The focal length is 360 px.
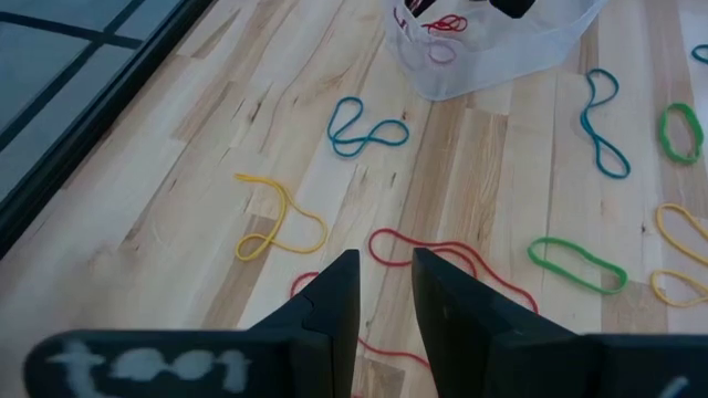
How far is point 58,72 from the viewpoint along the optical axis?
1.699 metres

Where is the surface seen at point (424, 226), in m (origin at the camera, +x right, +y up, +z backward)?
(0.058, -0.020, -0.311)

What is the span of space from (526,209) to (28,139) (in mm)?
1972

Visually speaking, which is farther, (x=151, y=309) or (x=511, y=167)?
(x=511, y=167)

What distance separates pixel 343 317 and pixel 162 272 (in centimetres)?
28.9

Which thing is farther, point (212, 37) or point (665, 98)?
point (212, 37)

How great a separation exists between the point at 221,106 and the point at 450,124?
0.807 feet

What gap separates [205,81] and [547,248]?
0.394 m

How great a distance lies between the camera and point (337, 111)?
379mm

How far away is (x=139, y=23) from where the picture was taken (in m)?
1.845

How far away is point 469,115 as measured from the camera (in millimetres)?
369

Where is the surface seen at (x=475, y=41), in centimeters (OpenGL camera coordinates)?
(14.0, 19.1, -42.1)

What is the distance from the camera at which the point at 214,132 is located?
1.223ft

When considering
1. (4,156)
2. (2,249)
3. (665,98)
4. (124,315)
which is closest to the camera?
(124,315)

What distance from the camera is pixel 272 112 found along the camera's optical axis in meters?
0.382

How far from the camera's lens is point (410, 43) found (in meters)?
0.347

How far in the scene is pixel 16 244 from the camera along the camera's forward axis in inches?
12.56
